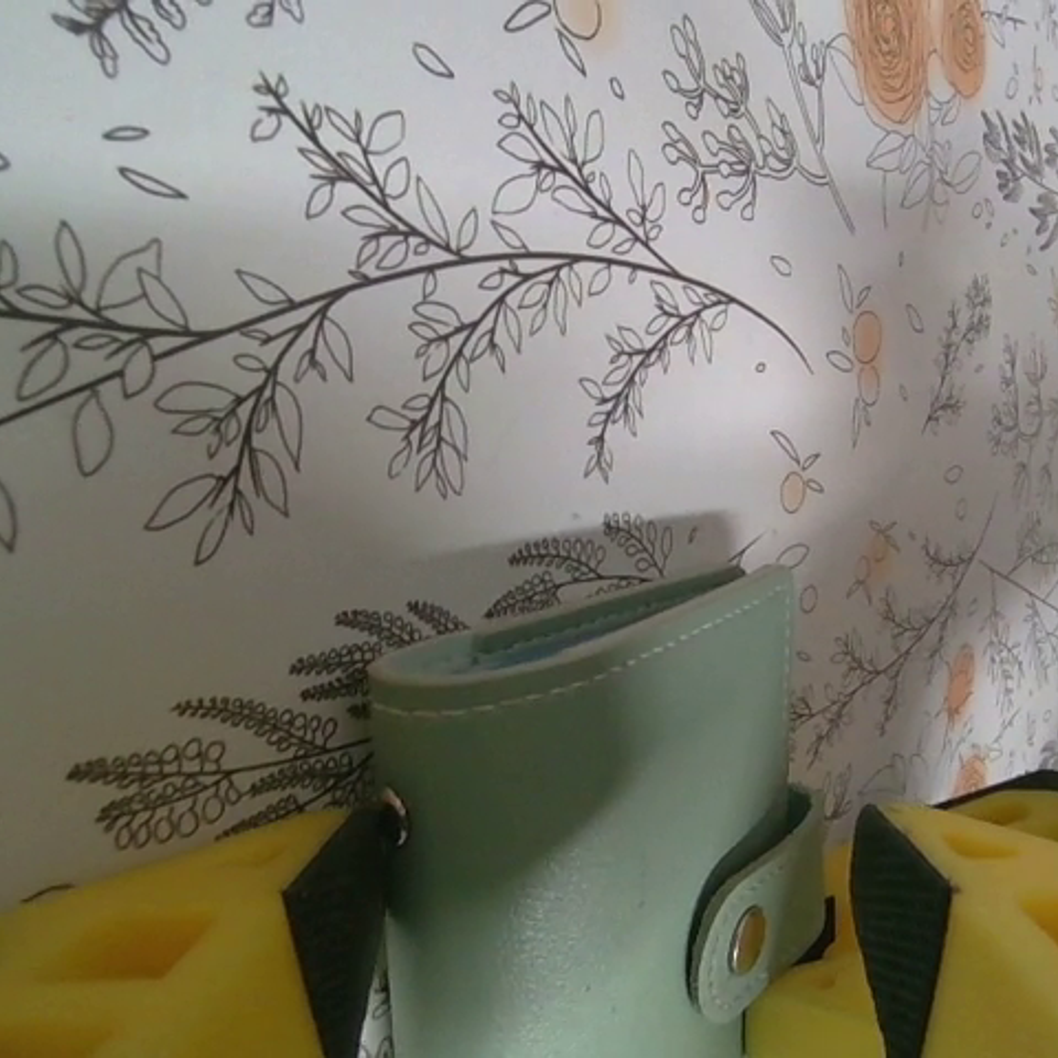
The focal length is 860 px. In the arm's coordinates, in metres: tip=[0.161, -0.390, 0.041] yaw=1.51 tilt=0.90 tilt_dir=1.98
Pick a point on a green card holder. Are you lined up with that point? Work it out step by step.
Green card holder: at (602, 887)
Where the gripper would land if lowered straight down: (580, 829)
Gap right in the picture: about 0.005 m
Gap up in the picture: about -0.009 m
Picture right, in the arm's axes = (cos(yaw), sin(yaw)) = (cos(1.51), sin(1.51)) = (0.061, 0.998)
Picture up, in the arm's axes = (-sin(yaw), cos(yaw)) = (-0.998, 0.061)
Move = gap right * picture right + gap up * picture up = 0.005 * (0.061, 0.998) + (-0.009) * (-0.998, 0.061) = (0.009, 0.004) m
Target = tip + move = (0.161, -0.390) + (0.009, 0.004) = (0.170, -0.386) m
Distance to move = sqrt(0.009^2 + 0.004^2) = 0.010 m
Lined up (within 0.02 m)? 0.010 < 0.02, so yes
